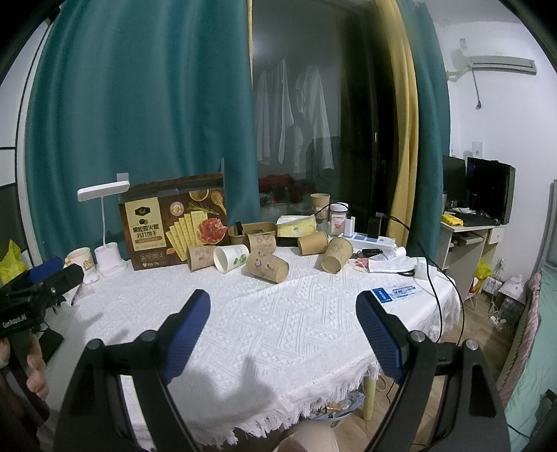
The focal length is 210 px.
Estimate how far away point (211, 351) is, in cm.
30.7
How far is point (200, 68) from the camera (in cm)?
52.4
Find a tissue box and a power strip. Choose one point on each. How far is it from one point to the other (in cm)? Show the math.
Tissue box: pixel (296, 226), depth ≈ 68.2 cm
Power strip: pixel (373, 241), depth ≈ 65.4 cm
Gap across the image ≈ 25.6 cm
Depth gap = 68.2 − 65.4 = 2.8 cm
Total distance = √(gap across the image² + depth gap²) = √(25.6² + 2.8²) = 25.8 cm
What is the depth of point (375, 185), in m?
1.140
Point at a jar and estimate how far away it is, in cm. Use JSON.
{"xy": [338, 216], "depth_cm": 75.0}
